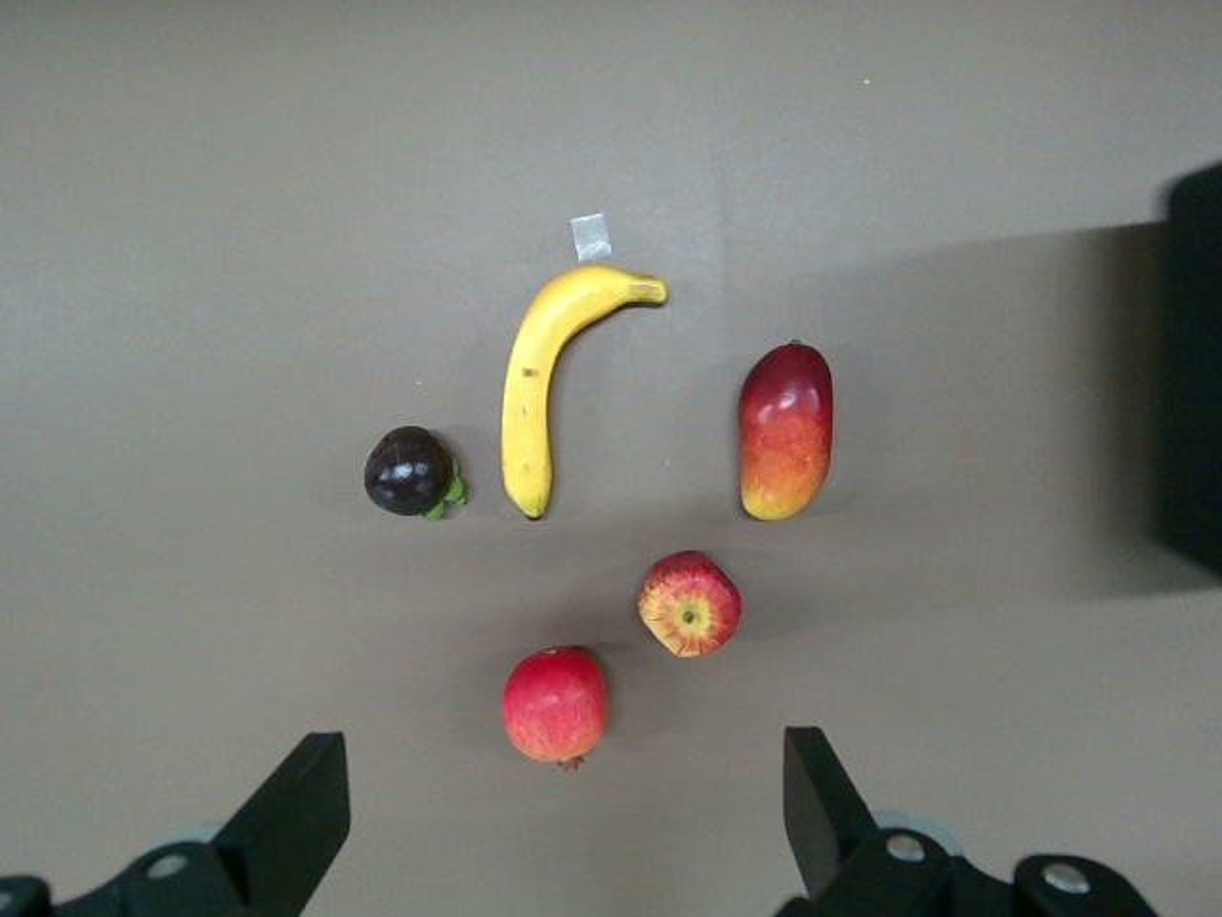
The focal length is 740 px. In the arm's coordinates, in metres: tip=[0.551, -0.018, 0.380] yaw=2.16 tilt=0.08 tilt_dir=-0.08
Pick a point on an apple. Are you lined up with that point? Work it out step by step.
Apple: pixel (690, 604)
Spot straight below the gripper: (629, 471)
Error right in the image ≈ 0.041 m
Error up in the image ≈ -0.083 m
Image right, in the arm's axes = (cos(yaw), sin(yaw)) = (cos(2.16), sin(2.16)) = (-0.556, 0.831)
Image up, in the arm's axes = (-sin(yaw), cos(yaw)) = (-0.831, -0.556)
Move = error right × image right + error up × image up = 0.041 × (-0.556, 0.831) + (-0.083) × (-0.831, -0.556) = (0.046, 0.080) m
New position = tip + move = (0.551, -0.018) + (0.046, 0.080) = (0.597, 0.062) m
Length of the move = √(0.046² + 0.080²) = 0.092 m
Lined up (within 0.02 m)? 0.092 ≥ 0.02, so no
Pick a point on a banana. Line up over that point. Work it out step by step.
Banana: pixel (541, 383)
Spot straight below the gripper: (629, 471)
Error right in the image ≈ -0.058 m
Error up in the image ≈ 0.068 m
Image right, in the arm's axes = (cos(yaw), sin(yaw)) = (cos(2.16), sin(2.16)) = (-0.556, 0.831)
Image up, in the arm's axes = (-sin(yaw), cos(yaw)) = (-0.831, -0.556)
Move = error right × image right + error up × image up = -0.058 × (-0.556, 0.831) + 0.068 × (-0.831, -0.556) = (-0.024, -0.086) m
New position = tip + move = (0.551, -0.018) + (-0.024, -0.086) = (0.527, -0.104) m
Length of the move = √((-0.024)² + (-0.086)²) = 0.089 m
Lined up to begin with (within 0.02 m)? 0.089 ≥ 0.02, so no
